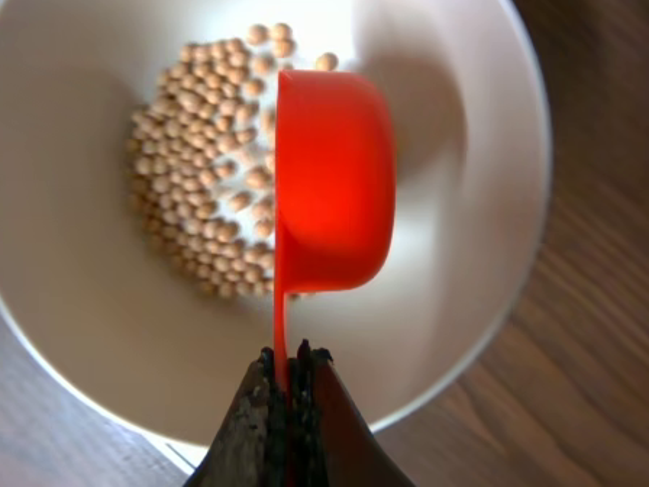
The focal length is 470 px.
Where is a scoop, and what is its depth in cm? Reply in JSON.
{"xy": [333, 141], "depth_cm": 10.6}
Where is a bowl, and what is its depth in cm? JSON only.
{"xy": [147, 347], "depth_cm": 16.7}
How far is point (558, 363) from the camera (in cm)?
22.4
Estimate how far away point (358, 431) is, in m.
0.064
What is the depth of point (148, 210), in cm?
19.7
